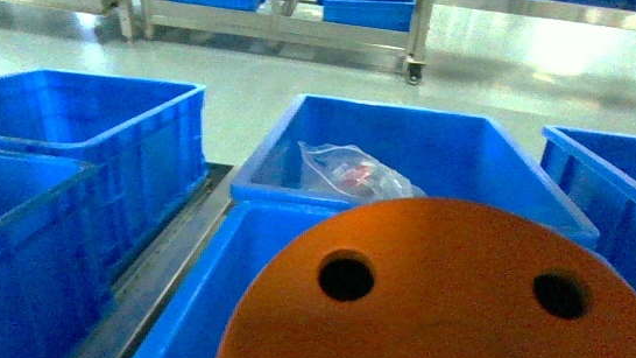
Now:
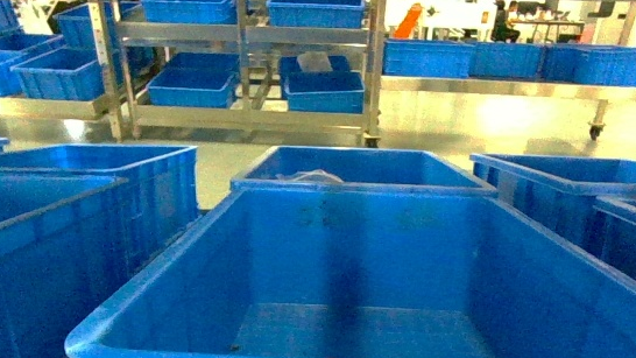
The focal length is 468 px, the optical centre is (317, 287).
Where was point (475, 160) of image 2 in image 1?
[549, 136]
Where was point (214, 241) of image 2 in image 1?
[189, 337]
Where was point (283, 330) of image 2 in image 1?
out of view
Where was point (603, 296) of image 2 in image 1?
out of view
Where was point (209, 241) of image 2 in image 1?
[176, 350]
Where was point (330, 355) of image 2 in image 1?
out of view
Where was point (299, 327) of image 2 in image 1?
out of view
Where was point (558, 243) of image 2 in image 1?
out of view
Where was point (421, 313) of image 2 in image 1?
out of view
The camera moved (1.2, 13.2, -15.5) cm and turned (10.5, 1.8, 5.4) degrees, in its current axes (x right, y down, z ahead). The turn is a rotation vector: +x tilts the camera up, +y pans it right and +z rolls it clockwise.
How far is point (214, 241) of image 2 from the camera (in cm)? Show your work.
Match in image 1: (189, 337)
Lens distortion: small
Without the rotation = (189, 337) rotated by (-10.5, -1.8, -5.4) degrees = (177, 441)
Shift in y = 441 - 241 = 200 px
Pixels from centre = 441 - 287 = 154 px
Depth = (focal length × move down - pixels from centre × move ahead) / shift = (468 × 13.2 - 154 × (-15.5)) / 200 = (6177.6 - (-2387)) / 200 = 8564.6 / 200 = 42.8 cm
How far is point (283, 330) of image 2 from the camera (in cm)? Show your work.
Match in image 1: out of view, so can't triangulate
Depth ≈ 57.5 cm
